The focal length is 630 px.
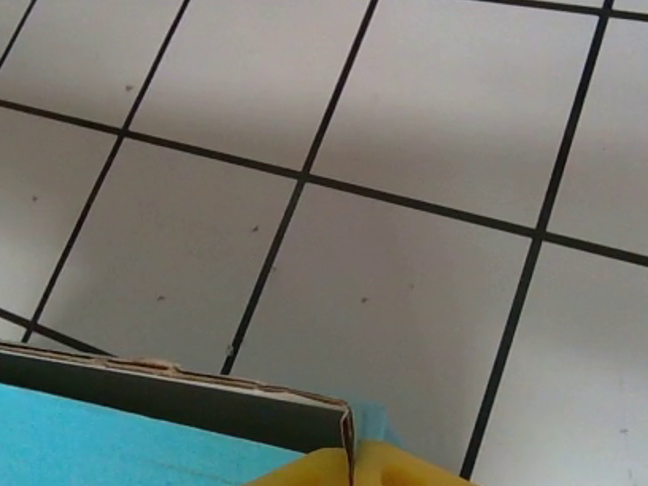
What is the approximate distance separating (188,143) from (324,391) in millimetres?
133

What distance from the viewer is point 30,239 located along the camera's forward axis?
0.30m

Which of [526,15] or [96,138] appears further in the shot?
[96,138]

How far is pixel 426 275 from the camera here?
240 millimetres

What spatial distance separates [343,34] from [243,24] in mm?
53

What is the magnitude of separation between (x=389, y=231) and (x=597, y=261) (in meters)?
0.08

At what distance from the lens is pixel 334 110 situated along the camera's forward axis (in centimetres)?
27.7

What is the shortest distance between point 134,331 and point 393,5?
185 mm

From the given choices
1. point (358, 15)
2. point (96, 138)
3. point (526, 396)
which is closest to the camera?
point (526, 396)

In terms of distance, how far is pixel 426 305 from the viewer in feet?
0.78

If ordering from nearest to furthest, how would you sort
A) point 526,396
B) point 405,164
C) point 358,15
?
point 526,396, point 405,164, point 358,15

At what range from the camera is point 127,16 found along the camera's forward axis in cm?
33.3

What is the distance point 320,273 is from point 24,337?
141 millimetres

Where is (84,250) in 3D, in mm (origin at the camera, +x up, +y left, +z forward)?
(-3, 110, 291)

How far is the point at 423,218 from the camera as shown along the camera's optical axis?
24.8cm

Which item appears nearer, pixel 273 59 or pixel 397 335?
pixel 397 335

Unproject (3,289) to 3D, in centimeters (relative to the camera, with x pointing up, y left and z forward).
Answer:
(-2.2, 15.1, 29.7)

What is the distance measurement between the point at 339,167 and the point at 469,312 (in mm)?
83

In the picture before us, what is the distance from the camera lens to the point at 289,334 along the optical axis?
9.78 inches

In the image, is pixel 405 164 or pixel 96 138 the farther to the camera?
pixel 96 138

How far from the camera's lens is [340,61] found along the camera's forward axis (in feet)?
0.93

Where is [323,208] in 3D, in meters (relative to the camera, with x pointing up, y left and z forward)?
(0.014, 0.000, 0.262)

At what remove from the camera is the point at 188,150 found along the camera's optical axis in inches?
11.52
